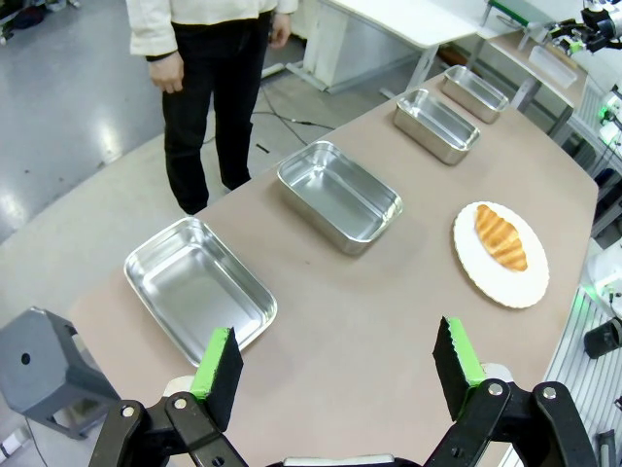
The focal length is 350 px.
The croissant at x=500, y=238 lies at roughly 0.572 m from the camera.
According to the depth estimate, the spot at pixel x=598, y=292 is 0.755 m from the camera.
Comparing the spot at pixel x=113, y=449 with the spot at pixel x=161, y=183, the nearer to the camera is the spot at pixel x=113, y=449.
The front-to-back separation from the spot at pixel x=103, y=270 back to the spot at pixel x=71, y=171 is 0.213 m.
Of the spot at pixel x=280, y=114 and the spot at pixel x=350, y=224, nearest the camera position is the spot at pixel x=350, y=224.
